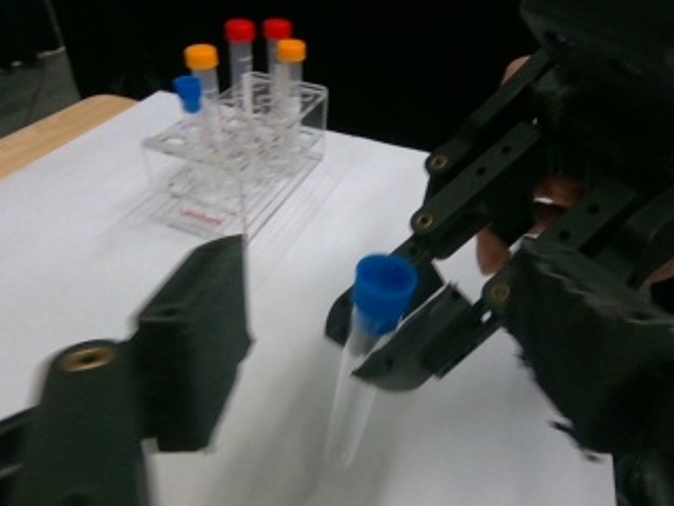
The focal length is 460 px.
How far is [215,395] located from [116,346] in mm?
22

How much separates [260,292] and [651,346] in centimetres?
27.4

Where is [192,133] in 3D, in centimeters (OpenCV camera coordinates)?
(-10.8, -8.9, 34.2)

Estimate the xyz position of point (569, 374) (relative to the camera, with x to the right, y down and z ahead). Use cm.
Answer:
(3.8, 2.0, 7.5)

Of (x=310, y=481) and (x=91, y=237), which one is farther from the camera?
(x=91, y=237)

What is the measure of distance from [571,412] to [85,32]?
5.022 ft

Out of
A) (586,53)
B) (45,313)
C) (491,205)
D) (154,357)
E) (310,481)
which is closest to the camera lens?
(154,357)

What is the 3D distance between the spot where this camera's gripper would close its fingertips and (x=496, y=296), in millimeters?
36

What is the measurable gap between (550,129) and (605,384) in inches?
4.13

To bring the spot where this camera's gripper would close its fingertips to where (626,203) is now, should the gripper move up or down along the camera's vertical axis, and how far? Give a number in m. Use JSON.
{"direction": "up", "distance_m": 0.021}

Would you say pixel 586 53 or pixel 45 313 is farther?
pixel 45 313

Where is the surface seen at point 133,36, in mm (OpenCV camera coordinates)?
(-586, -623, 1313)

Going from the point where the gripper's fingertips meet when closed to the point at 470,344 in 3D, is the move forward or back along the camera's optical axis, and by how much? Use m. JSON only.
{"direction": "forward", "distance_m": 0.025}

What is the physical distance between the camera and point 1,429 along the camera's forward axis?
0.06 meters

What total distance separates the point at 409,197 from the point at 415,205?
13mm

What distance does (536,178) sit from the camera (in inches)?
6.11

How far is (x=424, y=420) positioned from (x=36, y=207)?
13.64 inches

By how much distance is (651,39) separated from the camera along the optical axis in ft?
0.34

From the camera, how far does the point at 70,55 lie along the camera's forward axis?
1.29 metres

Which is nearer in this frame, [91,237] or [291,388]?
[291,388]

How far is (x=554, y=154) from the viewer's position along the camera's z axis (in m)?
0.15

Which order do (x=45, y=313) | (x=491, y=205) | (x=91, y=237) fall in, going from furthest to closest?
(x=91, y=237) > (x=45, y=313) > (x=491, y=205)

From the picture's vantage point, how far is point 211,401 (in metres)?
0.09

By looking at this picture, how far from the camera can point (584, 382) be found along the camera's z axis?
70 millimetres

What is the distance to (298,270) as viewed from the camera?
337mm

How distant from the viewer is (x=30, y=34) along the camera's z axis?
2080 mm

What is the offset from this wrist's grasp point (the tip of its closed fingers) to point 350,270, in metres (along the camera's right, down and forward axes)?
(0.001, 0.006, 0.227)
